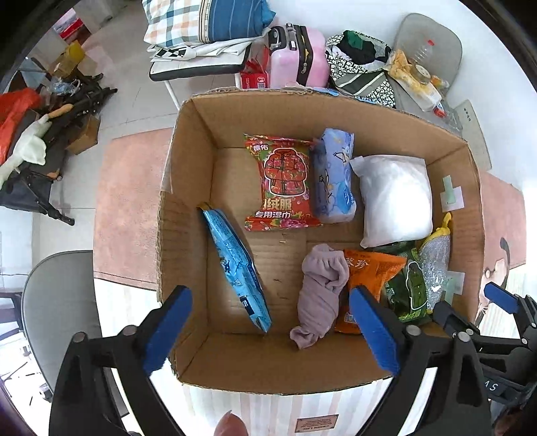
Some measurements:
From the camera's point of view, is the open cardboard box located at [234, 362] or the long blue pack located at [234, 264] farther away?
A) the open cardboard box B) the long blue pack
B
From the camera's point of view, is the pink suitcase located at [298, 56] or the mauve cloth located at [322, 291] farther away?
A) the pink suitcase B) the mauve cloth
A
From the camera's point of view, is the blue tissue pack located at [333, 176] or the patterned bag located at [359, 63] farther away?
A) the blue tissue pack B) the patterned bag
B
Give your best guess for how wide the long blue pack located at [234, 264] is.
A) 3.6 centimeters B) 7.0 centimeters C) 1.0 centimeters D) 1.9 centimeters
A
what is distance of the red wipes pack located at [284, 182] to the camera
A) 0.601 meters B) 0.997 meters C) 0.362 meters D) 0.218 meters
D
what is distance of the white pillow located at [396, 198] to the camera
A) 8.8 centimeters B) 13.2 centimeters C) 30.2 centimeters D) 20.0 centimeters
D
